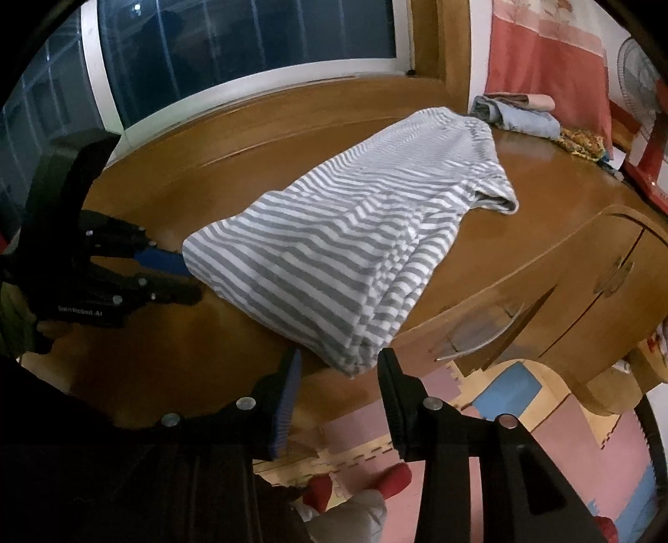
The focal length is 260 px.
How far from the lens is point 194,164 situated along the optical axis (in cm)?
35.4

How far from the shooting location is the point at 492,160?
24.0 cm

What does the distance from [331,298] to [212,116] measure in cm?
39.4

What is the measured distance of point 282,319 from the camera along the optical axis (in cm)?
16.1

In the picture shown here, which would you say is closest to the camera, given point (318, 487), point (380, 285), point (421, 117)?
point (380, 285)

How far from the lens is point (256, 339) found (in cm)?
17.3

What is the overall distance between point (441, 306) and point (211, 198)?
302 millimetres

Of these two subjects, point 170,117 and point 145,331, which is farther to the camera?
point 170,117

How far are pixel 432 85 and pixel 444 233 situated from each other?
46.9 cm

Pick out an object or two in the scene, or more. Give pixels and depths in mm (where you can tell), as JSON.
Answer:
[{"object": "wooden table", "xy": [175, 359], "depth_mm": 167}, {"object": "grey-and-white striped garment", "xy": [342, 242], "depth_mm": 179}, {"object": "window", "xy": [250, 42]}]

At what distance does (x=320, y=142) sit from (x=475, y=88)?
449 millimetres

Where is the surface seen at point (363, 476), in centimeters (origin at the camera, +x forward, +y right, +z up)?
(62.7, 8.8, -59.6)

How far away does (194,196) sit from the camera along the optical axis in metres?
0.312

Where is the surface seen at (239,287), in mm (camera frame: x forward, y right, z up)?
(176, -70, -3)

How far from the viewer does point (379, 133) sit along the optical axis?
12.26 inches

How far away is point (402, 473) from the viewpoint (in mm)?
597

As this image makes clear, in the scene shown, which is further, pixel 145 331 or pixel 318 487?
pixel 318 487

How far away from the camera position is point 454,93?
1.389 ft
